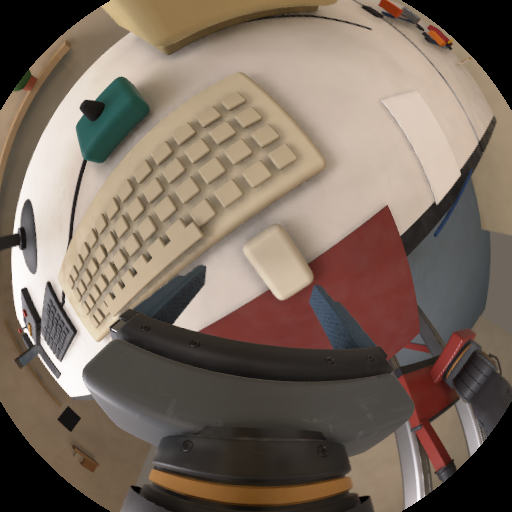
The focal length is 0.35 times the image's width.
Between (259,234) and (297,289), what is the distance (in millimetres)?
100

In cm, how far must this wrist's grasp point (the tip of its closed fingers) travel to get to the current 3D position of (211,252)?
11.2

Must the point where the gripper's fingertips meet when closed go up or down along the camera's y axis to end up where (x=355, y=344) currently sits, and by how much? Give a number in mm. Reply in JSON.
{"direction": "down", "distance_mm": 24}

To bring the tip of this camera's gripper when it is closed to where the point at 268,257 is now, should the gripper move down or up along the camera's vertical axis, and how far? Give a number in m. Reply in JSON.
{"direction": "up", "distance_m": 0.032}

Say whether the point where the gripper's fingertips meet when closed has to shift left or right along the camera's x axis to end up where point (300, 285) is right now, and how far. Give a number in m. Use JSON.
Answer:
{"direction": "right", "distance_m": 0.063}

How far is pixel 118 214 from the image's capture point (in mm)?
240

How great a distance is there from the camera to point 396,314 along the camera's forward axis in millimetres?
294

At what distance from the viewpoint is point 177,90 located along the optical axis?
213 millimetres

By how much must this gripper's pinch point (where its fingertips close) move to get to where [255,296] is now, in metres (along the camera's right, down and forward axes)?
(-0.005, 0.034, 0.087)

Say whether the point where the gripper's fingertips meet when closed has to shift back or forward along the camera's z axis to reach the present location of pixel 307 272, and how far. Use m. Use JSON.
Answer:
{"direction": "forward", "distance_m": 0.049}

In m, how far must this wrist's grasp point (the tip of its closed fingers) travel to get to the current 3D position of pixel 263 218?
0.110

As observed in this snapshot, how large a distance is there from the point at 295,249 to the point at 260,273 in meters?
0.062

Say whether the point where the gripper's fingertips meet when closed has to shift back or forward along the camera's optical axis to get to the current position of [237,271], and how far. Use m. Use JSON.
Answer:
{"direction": "forward", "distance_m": 0.079}

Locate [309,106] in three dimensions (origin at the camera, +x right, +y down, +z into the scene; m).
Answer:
(0.092, -0.258, 0.220)

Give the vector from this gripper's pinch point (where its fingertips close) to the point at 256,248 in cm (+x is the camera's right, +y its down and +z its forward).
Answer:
(-0.3, -4.5, 4.2)

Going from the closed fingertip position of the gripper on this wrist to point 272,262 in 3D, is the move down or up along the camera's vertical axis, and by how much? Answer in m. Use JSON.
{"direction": "up", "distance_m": 0.025}

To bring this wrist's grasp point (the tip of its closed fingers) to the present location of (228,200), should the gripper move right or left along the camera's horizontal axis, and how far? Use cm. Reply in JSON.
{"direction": "left", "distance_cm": 4.0}

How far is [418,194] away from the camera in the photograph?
0.242m

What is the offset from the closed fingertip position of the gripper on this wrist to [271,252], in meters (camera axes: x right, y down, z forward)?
(0.018, -0.039, 0.042)

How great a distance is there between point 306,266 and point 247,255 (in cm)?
8.9
